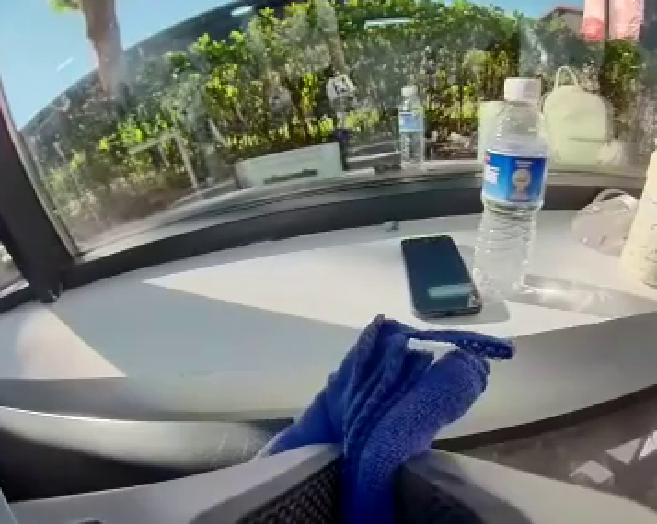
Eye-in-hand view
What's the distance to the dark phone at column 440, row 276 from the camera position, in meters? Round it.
I'd estimate 0.34 m.
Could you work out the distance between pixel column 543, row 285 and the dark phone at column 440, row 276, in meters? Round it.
roughly 0.14 m
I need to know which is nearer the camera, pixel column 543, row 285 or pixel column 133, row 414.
Going with pixel column 543, row 285.
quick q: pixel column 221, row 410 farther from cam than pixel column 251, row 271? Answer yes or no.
no
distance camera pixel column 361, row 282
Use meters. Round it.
0.38 m or so.
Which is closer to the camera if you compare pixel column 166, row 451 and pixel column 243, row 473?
Pixel column 243, row 473 sits closer.
